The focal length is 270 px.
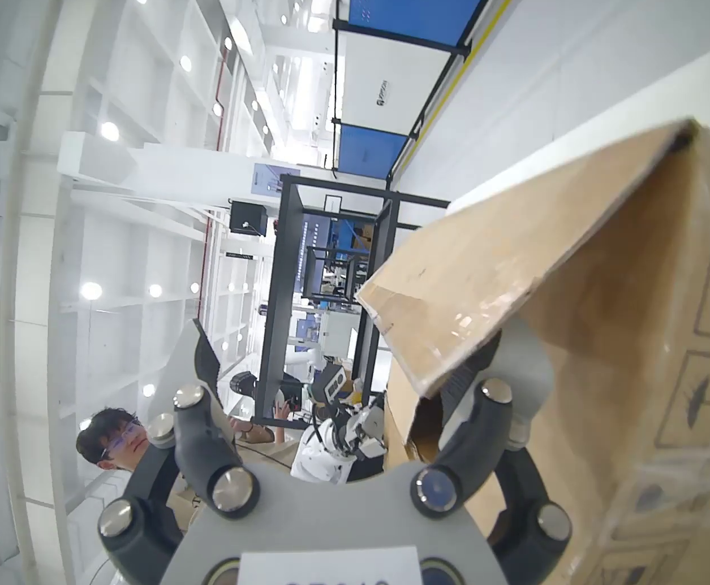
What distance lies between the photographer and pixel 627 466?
0.293 feet

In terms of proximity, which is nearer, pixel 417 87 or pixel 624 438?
pixel 624 438

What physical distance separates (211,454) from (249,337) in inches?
249.86

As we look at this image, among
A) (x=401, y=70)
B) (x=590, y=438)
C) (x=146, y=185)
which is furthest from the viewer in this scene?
(x=146, y=185)

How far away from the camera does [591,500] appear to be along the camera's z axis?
99mm

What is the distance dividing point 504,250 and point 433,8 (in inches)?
111.41

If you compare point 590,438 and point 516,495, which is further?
point 590,438

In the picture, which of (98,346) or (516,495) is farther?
(98,346)

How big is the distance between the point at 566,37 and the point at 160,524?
204.8 centimetres

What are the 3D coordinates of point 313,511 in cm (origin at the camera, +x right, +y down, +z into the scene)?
(-0.8, 4.4, 5.4)

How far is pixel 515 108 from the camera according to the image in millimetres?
1587

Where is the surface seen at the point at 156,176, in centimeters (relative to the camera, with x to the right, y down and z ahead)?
(-266.7, -154.7, 351.5)

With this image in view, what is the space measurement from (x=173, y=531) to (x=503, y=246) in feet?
0.49

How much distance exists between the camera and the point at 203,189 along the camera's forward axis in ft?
11.93

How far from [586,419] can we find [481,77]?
2787 mm

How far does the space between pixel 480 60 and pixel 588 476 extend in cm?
299.2

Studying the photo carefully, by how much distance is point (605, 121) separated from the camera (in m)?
0.24

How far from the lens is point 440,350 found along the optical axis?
98 mm

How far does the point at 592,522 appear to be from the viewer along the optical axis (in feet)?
0.31

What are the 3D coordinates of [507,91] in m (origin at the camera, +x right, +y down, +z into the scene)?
(0.982, -1.293, 1.687)

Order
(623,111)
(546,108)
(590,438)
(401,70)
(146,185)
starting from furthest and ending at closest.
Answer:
(146,185) > (401,70) > (546,108) > (623,111) > (590,438)

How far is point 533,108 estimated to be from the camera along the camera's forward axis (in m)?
1.43

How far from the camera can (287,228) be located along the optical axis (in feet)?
2.69
